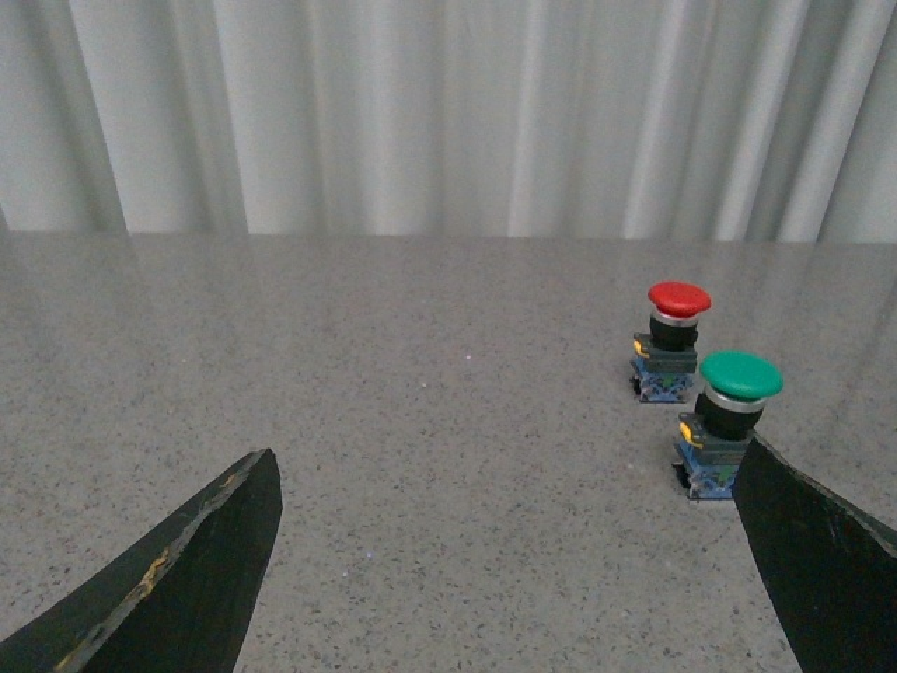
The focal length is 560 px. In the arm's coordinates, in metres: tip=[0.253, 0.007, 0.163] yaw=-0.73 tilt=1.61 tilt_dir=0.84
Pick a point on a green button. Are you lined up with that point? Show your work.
Green button: at (729, 421)
Going straight down, the gripper lands: below the picture
Gap right in the picture ≈ 0.136 m
Gap up in the picture ≈ 0.147 m
Picture right, in the arm's axes = (cos(yaw), sin(yaw)) = (cos(-0.73), sin(-0.73)) = (0.745, -0.667)
Picture up, in the arm's axes = (-sin(yaw), cos(yaw)) = (0.667, 0.745)
Move = gap right × picture right + gap up × picture up = 0.136 × (0.745, -0.667) + 0.147 × (0.667, 0.745) = (0.199, 0.019) m
Target = tip + move = (0.253, 0.007) + (0.199, 0.019) = (0.452, 0.026) m
Distance to move = √(0.199² + 0.019²) = 0.200 m
Lined up (within 0.02 m)? 0.200 ≥ 0.02, so no
